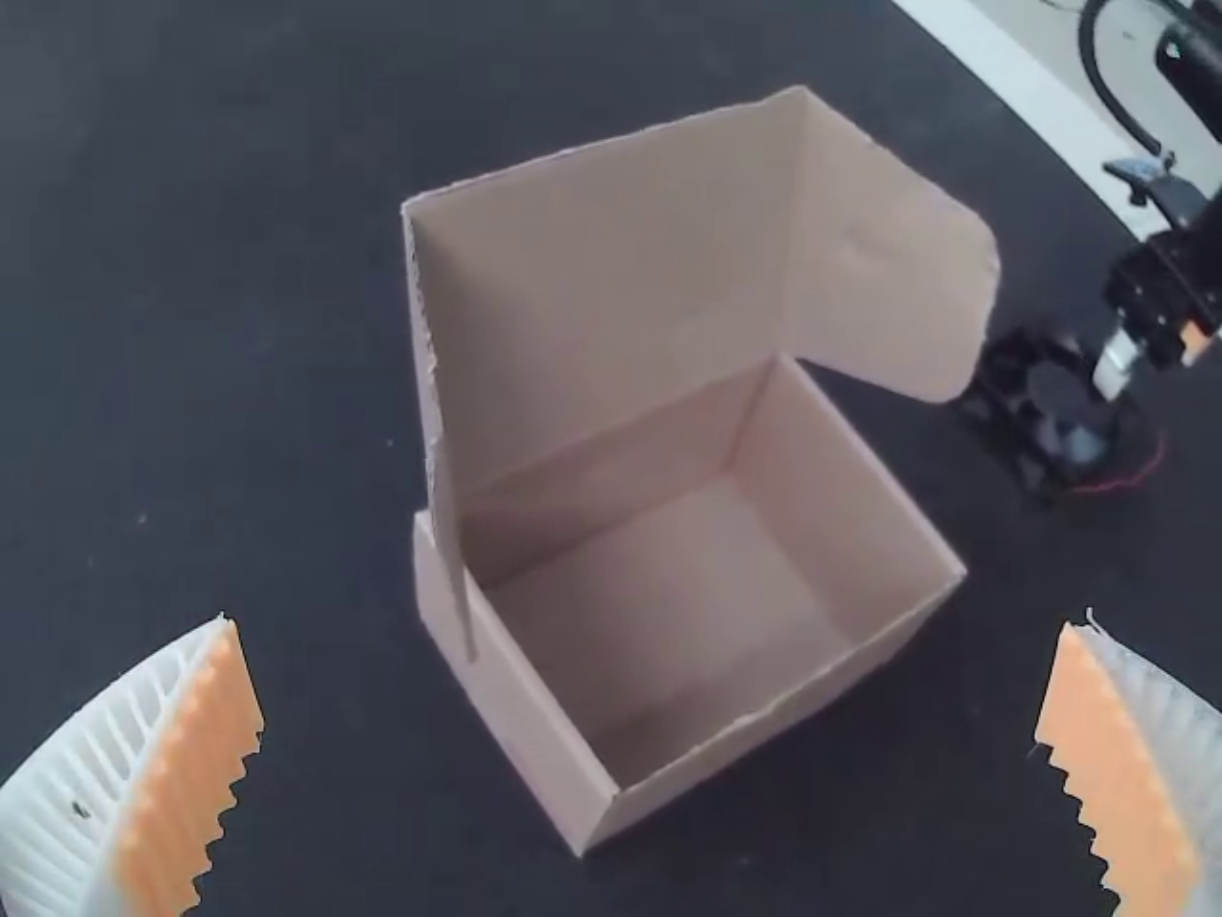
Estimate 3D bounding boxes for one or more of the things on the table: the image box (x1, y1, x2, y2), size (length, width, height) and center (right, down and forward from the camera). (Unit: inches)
- open cardboard box: [405, 90, 999, 852], [8.2, 6.1, 8.3], [1.4, 0.5, 15.0] in

